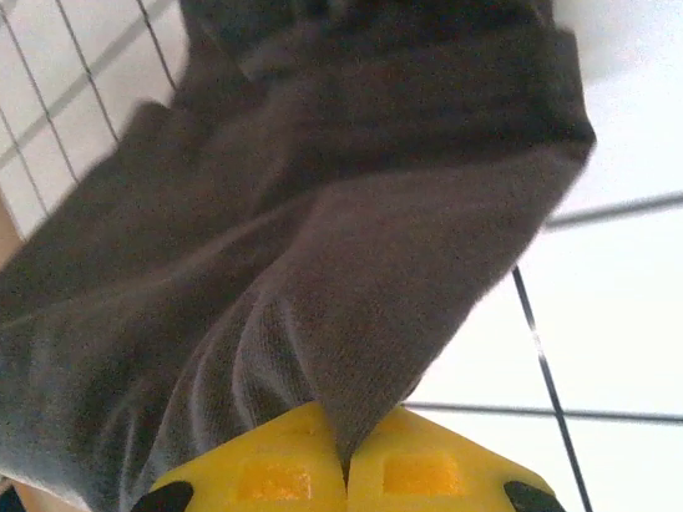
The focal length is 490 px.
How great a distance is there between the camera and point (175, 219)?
237mm

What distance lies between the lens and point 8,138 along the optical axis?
0.540m

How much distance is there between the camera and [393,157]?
0.679ft

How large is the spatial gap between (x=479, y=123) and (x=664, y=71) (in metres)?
0.070

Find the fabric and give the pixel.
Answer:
(310, 217)

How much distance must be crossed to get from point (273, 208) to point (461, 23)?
0.111 meters

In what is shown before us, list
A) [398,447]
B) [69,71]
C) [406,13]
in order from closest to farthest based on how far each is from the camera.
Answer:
[398,447] < [406,13] < [69,71]

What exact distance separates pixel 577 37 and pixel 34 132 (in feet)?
1.676

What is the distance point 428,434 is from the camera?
0.250 feet

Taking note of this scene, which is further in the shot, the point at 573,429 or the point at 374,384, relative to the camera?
the point at 573,429

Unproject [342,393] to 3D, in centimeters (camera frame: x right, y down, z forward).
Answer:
(0.0, 2.3, 8.3)

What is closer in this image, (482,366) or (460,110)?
(460,110)

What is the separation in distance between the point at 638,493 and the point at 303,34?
0.282m

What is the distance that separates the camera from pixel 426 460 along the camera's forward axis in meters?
0.071

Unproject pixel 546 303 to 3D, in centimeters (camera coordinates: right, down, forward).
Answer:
(10.0, 2.3, 24.1)

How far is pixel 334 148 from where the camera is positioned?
222 millimetres

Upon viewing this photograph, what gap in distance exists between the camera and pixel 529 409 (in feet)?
0.879

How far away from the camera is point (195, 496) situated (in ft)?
0.199
